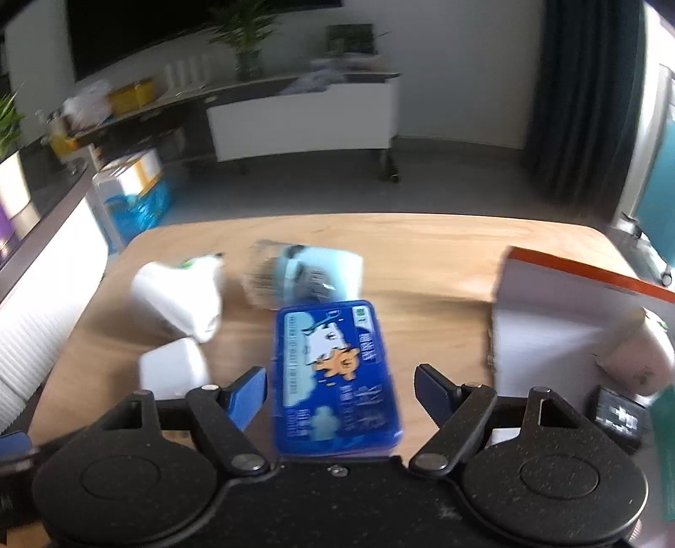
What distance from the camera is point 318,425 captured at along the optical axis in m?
0.108

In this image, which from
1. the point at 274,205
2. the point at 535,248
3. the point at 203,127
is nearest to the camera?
the point at 535,248

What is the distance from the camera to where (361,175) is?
1.157 m

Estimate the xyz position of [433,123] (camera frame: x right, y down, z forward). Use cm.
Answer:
(42.3, -77.9, 122.4)

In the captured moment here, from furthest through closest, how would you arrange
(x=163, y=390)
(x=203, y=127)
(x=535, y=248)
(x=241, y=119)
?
1. (x=203, y=127)
2. (x=241, y=119)
3. (x=535, y=248)
4. (x=163, y=390)

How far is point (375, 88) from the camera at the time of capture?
0.781m

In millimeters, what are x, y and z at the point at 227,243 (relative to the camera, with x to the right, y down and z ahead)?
(-103, -49, 274)

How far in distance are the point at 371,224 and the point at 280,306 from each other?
13.7 cm

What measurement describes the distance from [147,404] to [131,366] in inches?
5.72

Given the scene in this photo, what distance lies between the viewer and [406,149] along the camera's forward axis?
4.335 ft

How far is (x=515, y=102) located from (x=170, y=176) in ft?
5.109

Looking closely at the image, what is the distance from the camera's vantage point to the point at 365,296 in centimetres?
22.0

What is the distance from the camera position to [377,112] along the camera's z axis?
2.754 feet

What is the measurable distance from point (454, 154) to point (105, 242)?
1390mm

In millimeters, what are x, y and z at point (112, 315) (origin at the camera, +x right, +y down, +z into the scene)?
(-194, 17, 219)

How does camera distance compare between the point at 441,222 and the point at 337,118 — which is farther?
the point at 337,118

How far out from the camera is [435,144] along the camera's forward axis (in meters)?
1.290

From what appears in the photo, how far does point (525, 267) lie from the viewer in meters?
0.181

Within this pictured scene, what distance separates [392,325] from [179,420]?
14.7 cm

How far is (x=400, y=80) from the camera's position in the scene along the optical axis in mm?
1084

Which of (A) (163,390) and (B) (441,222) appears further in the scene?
(B) (441,222)

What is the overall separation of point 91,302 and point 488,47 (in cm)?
151.3

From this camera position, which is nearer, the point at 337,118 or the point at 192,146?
the point at 337,118
